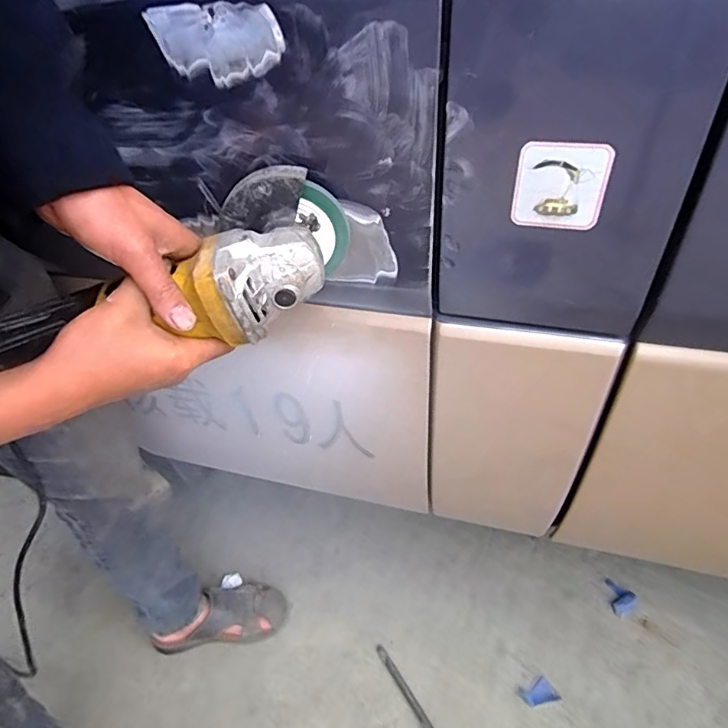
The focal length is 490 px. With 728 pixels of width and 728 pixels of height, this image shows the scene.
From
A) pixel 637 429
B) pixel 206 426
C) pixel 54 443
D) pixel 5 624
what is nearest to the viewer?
pixel 54 443

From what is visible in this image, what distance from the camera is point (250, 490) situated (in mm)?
1157

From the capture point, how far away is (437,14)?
30.4 centimetres

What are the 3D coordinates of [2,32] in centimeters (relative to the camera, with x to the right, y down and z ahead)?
(-20.2, -18.5, 27.2)

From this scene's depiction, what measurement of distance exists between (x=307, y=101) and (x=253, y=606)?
86.7 cm

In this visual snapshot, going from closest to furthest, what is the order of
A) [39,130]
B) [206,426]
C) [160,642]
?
[39,130], [206,426], [160,642]

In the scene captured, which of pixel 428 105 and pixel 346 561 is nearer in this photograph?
pixel 428 105

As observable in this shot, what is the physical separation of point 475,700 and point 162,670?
0.566 meters

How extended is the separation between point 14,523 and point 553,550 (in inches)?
48.54

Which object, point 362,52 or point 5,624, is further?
point 5,624

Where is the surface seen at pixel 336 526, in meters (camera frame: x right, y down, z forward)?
(-0.059, 0.356, 1.066)

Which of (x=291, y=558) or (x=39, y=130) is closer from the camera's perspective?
(x=39, y=130)

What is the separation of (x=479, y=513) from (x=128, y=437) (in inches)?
20.77

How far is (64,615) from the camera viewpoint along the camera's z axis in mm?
978

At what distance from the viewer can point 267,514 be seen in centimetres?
112.0

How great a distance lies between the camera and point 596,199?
0.341m

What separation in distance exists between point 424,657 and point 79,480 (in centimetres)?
65.5

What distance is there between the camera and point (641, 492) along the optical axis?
80.0 cm

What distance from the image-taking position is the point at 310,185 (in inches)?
14.88

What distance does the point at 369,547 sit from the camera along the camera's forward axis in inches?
40.03

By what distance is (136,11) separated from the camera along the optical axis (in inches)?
13.88

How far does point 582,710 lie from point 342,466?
59.5 cm

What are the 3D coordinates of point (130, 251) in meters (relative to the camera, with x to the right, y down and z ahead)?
(-0.148, -0.071, 0.308)
